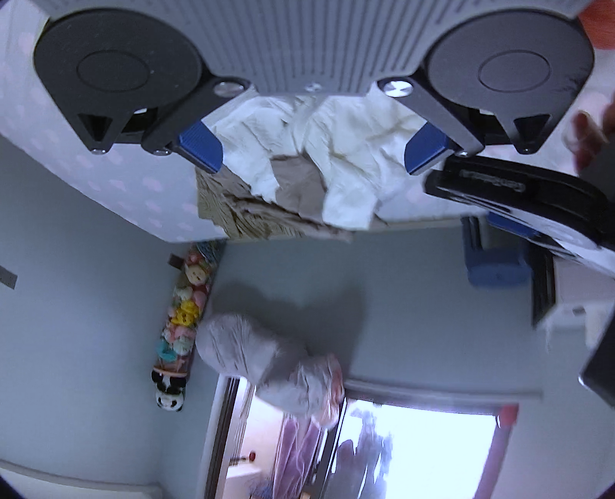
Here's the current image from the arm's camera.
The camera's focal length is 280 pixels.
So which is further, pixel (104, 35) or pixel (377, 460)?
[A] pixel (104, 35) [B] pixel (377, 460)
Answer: [B]
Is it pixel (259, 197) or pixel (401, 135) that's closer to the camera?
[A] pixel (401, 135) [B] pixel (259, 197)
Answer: [A]
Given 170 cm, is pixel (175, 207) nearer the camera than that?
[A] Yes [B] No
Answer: [A]
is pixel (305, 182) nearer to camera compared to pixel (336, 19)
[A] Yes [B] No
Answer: [B]
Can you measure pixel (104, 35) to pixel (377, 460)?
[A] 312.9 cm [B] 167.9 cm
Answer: [B]
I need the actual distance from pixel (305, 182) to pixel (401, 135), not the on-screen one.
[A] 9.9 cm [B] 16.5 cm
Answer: [B]
